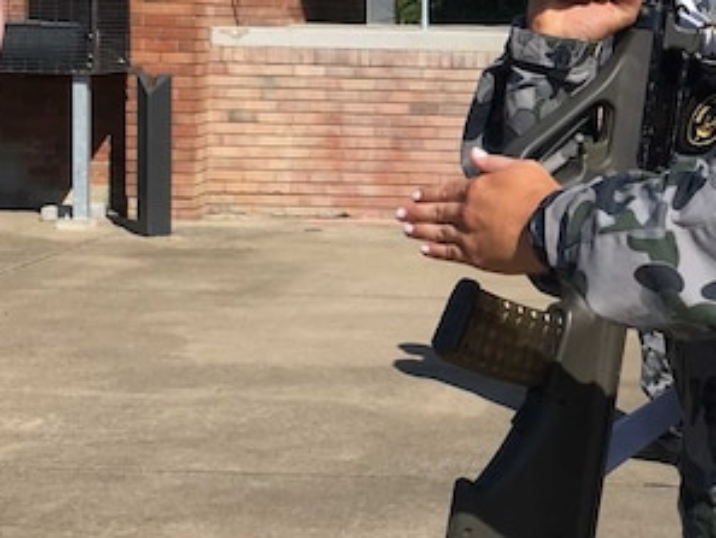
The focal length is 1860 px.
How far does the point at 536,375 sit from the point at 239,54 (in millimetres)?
11262

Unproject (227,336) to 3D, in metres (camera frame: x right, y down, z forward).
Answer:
(-0.58, 0.30, 8.53)

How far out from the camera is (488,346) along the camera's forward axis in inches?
77.4

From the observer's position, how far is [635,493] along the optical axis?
571 cm

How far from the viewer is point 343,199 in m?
13.0

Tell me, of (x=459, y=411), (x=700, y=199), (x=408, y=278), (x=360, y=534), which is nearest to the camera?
(x=700, y=199)

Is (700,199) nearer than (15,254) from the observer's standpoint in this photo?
Yes

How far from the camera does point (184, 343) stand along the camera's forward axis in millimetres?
8350

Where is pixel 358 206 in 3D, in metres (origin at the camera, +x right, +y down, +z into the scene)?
(0.00, -0.44, 12.99)

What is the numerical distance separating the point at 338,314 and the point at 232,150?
4209 mm

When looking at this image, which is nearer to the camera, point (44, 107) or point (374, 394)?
point (374, 394)

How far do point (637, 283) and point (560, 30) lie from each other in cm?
73

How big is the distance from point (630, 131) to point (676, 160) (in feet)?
0.22

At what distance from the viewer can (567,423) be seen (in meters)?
1.98

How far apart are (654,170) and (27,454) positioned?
4.44m

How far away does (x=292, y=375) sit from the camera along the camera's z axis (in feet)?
25.0

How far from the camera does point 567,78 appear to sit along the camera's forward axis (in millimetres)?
2310

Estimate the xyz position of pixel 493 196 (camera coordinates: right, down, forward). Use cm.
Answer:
(13, -7, 177)

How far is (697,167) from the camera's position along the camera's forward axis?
1674mm

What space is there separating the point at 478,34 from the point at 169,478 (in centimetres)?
737

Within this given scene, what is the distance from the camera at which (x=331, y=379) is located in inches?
296

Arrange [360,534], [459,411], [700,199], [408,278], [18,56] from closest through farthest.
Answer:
1. [700,199]
2. [360,534]
3. [459,411]
4. [408,278]
5. [18,56]

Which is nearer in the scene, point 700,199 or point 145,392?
point 700,199
